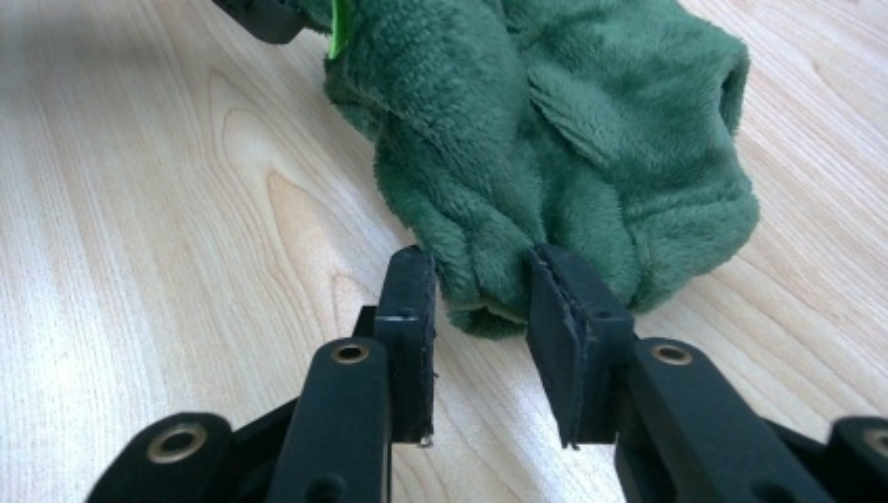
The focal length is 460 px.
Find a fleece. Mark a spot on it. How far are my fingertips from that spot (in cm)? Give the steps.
Where the fingertips would meet: at (479, 277), depth ≈ 11.2 cm
Fleece: at (543, 110), depth ≈ 12.0 cm
Ahead = object depth − fingertip depth = 12.0 − 11.2 = 0.8 cm
Right of the fingertips ≈ 1.8 cm
Down from the fingertips ≈ -4.4 cm
Straight-line distance = √(ahead² + right² + down²) = √(0.8² + 1.8² + (-4.4)²) = 4.8 cm
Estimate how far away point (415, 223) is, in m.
0.12
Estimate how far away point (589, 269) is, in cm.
8.5
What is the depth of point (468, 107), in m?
0.11
